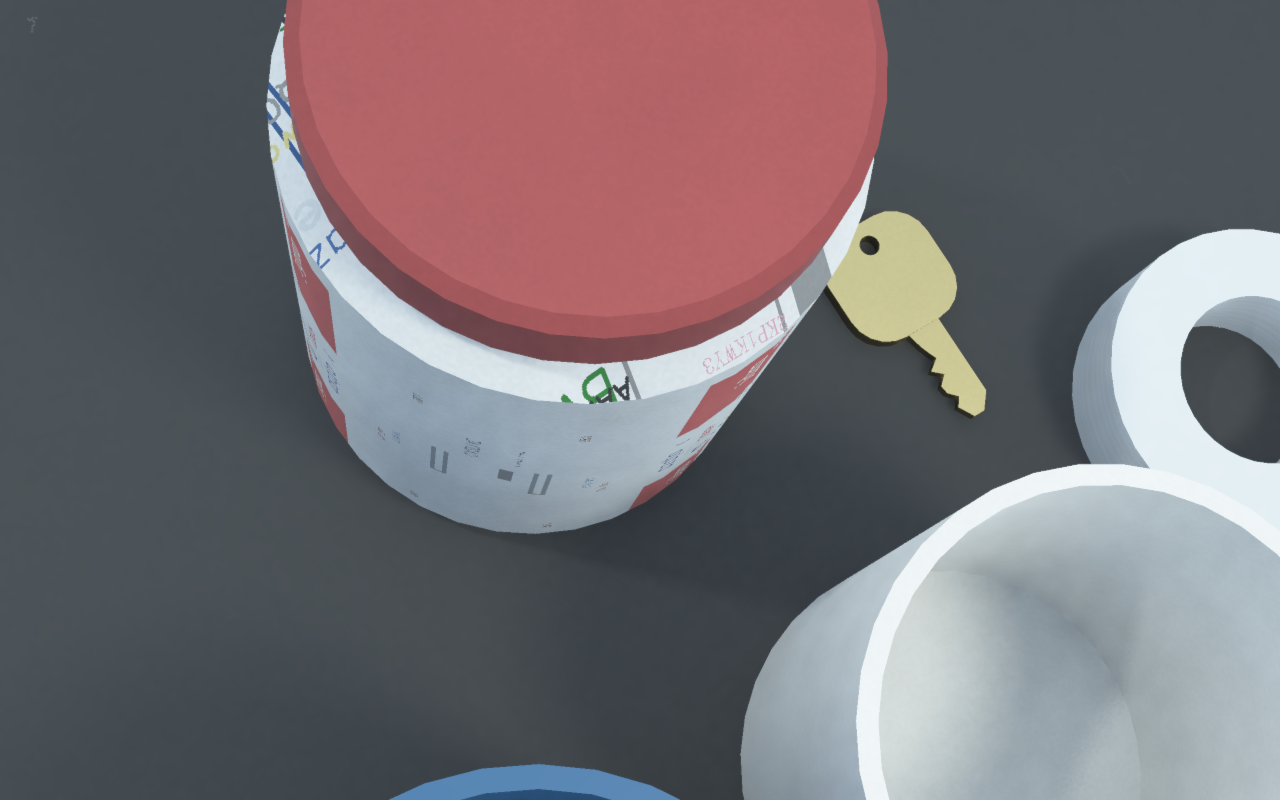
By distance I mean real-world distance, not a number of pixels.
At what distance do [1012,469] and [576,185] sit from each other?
0.495ft

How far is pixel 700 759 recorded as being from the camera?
303 millimetres

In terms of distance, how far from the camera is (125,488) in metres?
0.302

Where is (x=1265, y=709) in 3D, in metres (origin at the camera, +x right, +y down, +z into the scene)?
(0.096, 0.048, 0.264)

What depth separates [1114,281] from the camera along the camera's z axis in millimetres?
337

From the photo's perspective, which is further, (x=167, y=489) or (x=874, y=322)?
(x=874, y=322)

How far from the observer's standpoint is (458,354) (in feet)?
0.697

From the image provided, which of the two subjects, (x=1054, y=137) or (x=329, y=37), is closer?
(x=329, y=37)

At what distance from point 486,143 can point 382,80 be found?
0.014 metres

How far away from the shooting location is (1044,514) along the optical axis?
0.260 m

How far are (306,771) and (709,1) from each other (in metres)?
0.155

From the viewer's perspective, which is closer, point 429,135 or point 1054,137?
point 429,135

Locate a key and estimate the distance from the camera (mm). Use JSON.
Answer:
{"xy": [904, 300], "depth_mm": 327}

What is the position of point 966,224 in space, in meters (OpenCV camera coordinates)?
(0.064, -0.034, 0.336)

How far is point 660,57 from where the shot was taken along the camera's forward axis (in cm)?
20.7

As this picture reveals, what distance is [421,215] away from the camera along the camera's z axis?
0.198 meters

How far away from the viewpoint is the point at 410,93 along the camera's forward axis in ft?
0.660

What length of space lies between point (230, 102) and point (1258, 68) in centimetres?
20.7
